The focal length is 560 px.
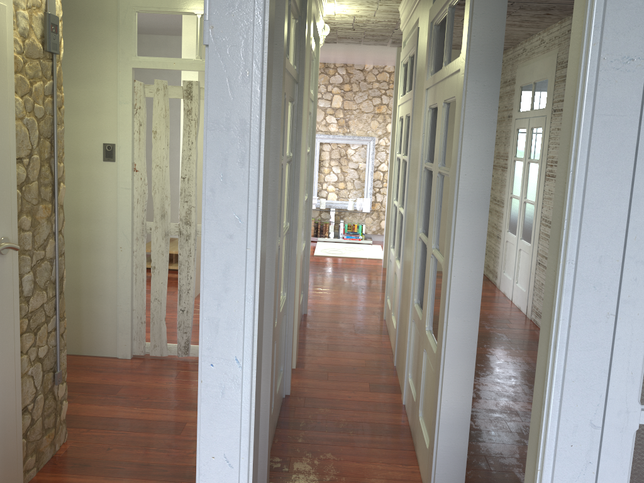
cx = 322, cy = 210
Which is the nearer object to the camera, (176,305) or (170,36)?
(176,305)

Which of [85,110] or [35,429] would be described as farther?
[85,110]

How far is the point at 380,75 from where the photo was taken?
938cm

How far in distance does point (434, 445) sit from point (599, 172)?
1.82 m

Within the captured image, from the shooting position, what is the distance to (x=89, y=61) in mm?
4004

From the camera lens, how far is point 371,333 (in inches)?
200

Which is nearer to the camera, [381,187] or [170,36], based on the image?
[170,36]

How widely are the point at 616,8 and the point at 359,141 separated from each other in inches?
331

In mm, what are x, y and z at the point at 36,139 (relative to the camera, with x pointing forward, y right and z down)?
(2646, -1355, -338)

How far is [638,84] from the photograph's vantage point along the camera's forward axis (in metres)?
1.15

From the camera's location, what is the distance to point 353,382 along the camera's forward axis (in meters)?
4.05

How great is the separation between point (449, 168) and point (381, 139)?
22.6ft

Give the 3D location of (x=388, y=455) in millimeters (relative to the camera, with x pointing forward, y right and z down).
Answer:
(3132, 373, 1380)

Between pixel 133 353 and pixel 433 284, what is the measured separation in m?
2.53

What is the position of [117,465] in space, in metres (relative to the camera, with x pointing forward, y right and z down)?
(2.92, -1.07, 1.34)

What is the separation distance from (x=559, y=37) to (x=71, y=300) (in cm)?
495

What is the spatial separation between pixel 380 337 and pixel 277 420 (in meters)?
1.80

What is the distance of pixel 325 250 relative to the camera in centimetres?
868

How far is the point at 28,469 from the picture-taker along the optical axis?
274 cm

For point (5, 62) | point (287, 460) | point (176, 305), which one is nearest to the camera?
point (5, 62)

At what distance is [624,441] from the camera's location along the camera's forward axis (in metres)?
1.26

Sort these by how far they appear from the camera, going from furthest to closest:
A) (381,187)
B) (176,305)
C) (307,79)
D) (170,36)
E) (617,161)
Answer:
(381,187)
(170,36)
(176,305)
(307,79)
(617,161)

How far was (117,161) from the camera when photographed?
4.08 metres
